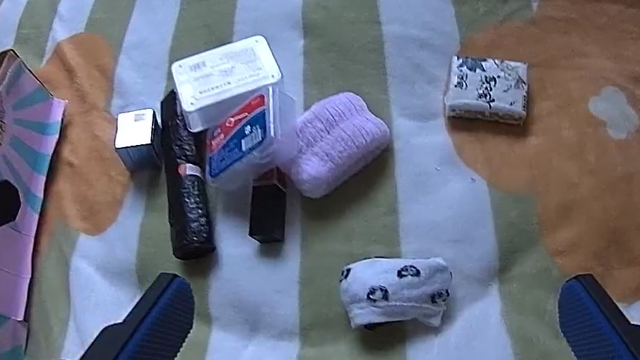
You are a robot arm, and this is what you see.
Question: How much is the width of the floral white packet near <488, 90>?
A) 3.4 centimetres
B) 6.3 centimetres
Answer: B

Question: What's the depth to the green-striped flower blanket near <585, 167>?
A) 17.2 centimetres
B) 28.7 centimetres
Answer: B

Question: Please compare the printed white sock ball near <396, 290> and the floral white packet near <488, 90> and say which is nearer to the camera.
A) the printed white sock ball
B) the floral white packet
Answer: A

